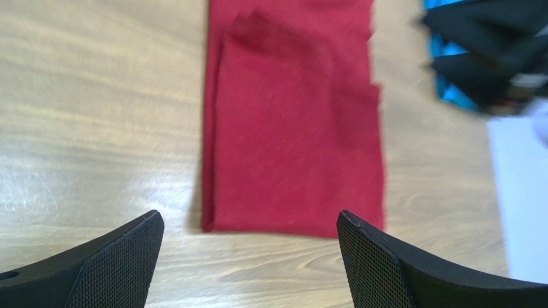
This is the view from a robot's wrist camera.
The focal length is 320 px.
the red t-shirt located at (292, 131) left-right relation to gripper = right
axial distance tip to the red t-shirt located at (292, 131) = 6.8 inches
